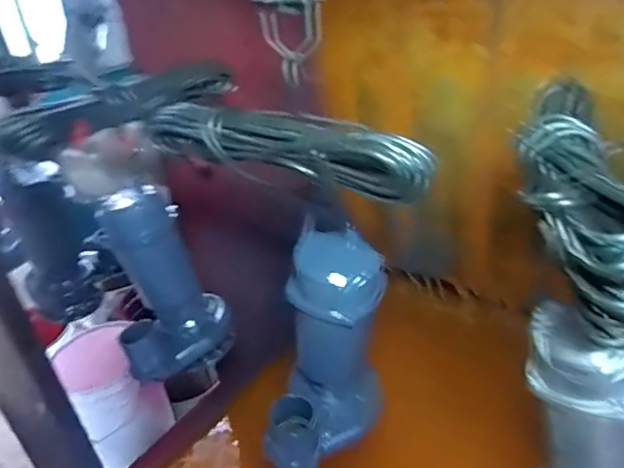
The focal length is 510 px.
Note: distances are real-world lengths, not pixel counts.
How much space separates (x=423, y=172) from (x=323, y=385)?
1.728 ft

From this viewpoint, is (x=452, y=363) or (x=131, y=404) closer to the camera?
(x=131, y=404)

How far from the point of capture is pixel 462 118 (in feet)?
4.360

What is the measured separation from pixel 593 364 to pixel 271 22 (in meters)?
0.528

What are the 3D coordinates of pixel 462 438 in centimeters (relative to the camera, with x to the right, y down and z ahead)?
(56.6, 77.0, 188.8)

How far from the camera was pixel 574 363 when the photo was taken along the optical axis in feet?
1.797

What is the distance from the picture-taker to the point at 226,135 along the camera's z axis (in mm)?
591

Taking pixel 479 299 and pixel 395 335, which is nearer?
pixel 479 299

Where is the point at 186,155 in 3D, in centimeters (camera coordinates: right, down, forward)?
(-15.1, -9.5, 63.4)

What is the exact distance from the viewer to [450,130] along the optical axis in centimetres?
136.1

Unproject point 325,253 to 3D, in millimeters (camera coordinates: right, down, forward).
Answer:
(21, 29, 770)

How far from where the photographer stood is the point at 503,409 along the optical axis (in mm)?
1739

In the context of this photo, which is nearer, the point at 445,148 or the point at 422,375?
the point at 445,148

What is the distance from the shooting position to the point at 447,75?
1.296 metres

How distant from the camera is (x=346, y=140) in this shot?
0.504m

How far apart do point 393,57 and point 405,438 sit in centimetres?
154.5

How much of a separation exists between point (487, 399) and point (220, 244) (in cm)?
110.7

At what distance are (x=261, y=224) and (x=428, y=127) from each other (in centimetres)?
62.1

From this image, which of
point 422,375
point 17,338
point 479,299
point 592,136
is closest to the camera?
point 592,136

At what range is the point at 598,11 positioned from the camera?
1.014 metres

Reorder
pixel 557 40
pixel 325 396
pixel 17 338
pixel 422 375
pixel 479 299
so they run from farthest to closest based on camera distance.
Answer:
pixel 422 375 > pixel 479 299 > pixel 557 40 > pixel 325 396 > pixel 17 338

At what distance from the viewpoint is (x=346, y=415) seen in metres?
0.871

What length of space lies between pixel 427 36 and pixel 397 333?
1404mm
